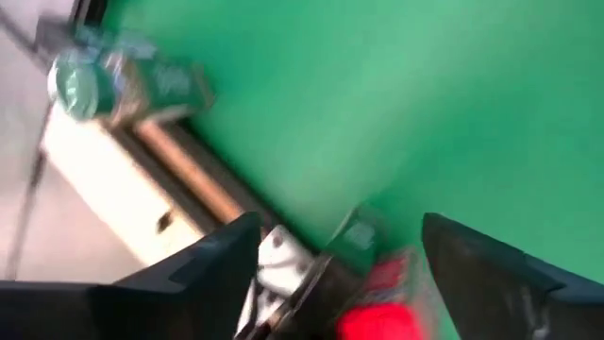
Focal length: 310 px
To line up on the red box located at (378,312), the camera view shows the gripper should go down.
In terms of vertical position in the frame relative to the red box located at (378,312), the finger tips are further up.
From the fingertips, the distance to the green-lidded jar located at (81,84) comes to 19 centimeters.
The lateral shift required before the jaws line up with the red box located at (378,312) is 3 centimeters right.
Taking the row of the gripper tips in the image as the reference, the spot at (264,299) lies below it.
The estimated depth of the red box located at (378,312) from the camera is 18 centimeters.
